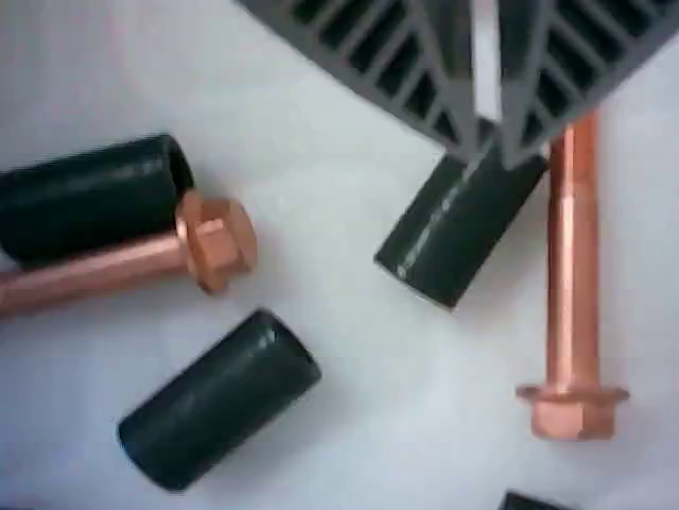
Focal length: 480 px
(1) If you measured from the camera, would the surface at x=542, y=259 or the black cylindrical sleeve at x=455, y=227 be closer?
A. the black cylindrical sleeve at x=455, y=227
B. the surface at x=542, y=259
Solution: A
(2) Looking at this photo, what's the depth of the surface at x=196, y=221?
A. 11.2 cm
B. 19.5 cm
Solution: B
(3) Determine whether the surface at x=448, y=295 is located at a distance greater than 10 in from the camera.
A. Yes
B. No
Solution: B
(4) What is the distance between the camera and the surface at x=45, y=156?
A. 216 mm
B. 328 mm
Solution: A
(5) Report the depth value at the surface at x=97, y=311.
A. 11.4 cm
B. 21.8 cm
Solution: B
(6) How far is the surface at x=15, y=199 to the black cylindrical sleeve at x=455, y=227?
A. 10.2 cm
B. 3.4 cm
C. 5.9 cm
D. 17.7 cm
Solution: D
